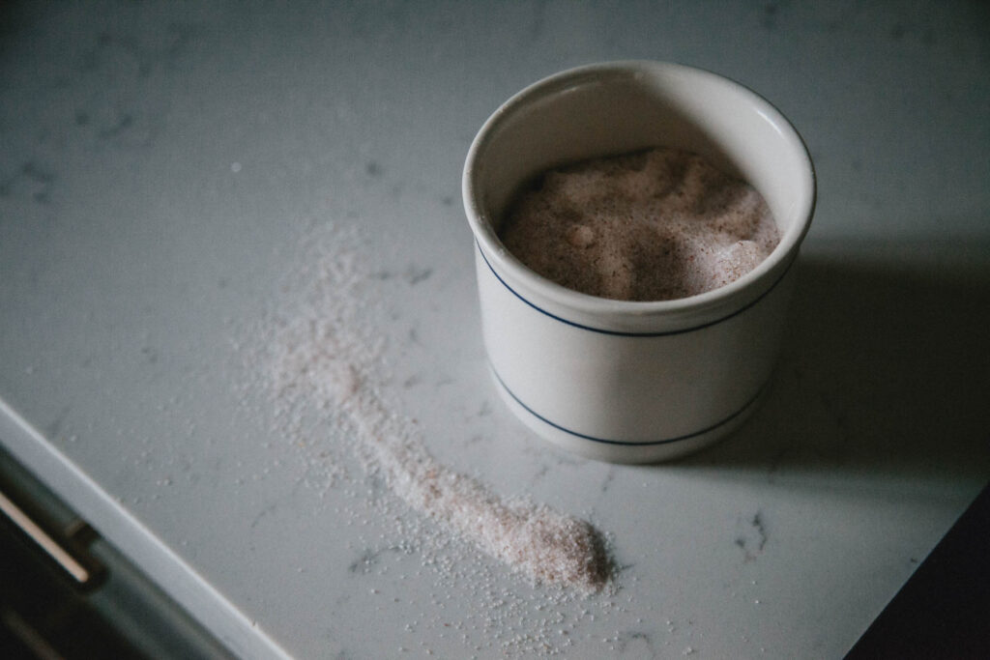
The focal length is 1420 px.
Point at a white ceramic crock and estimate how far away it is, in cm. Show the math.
Pixel: (632, 343)
Edge pixels: (624, 459), (645, 61)
Apparent size = sqrt((645 - 624)^2 + (459 - 61)^2) = 399 px
Actual size ≈ 12.3 cm
Distance = focal length * actual size / apparent size = 1420 * 12.3 / 399 = 43.8 cm
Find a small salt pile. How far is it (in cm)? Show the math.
Pixel: (403, 454)
Edge pixels: (290, 318), (587, 593)
Apparent size = sqrt((587 - 290)^2 + (593 - 318)^2) = 405 px
Actual size ≈ 13.5 cm
Distance = focal length * actual size / apparent size = 1420 * 13.5 / 405 = 47.3 cm
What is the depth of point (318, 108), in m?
0.581
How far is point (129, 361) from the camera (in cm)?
50.3
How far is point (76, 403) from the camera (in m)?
0.493
